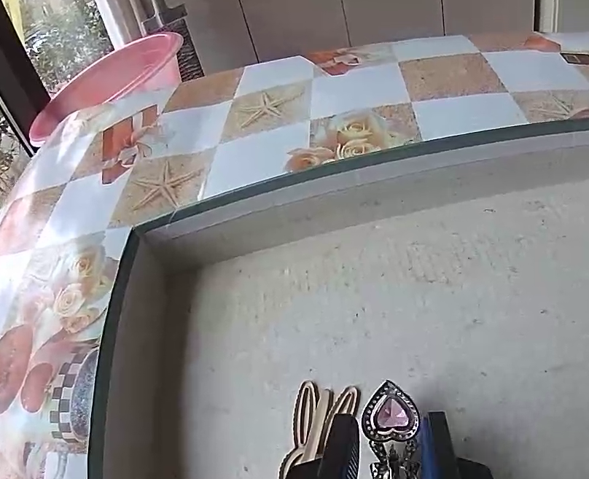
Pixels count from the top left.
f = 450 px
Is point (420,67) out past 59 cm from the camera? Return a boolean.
false

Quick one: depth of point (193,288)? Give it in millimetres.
203 mm

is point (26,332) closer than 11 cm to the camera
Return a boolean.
false

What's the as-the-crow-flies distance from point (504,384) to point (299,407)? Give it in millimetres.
70 mm

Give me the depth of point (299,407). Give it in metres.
0.146 m

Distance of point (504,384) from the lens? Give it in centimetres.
13.0 cm

